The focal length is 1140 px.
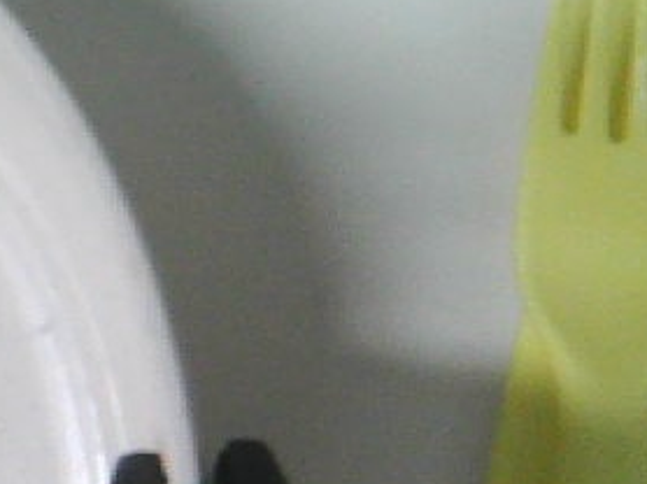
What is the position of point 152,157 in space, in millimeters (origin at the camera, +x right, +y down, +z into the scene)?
(-28, -14, 187)

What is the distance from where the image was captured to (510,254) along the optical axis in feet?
0.549

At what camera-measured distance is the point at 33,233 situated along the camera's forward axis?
0.149m

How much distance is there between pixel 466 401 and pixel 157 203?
0.058 m

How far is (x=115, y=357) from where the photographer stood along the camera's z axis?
5.58 inches

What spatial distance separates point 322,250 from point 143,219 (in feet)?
0.100

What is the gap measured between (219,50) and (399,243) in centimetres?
4.6

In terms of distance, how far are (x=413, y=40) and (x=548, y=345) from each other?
5.4 cm

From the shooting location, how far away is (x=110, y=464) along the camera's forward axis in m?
0.141

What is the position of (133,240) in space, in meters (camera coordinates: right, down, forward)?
(-0.024, 0.000, 0.146)

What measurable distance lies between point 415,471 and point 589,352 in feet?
0.097

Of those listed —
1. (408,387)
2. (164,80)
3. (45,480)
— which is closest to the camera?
(45,480)

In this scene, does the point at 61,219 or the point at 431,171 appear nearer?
the point at 61,219

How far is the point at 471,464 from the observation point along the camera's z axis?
16.1 centimetres

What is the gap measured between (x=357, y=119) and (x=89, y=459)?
0.226ft

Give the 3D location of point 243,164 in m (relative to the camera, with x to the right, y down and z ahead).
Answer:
(-0.013, -0.012, 0.182)

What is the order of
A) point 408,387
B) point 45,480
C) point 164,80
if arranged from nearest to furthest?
1. point 45,480
2. point 408,387
3. point 164,80

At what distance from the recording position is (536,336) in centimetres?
15.6

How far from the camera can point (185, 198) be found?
0.601 ft

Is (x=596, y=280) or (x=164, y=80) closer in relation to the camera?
(x=596, y=280)

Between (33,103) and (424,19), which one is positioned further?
(424,19)

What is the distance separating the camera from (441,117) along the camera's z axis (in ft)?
0.578

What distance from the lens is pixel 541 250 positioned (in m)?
0.158
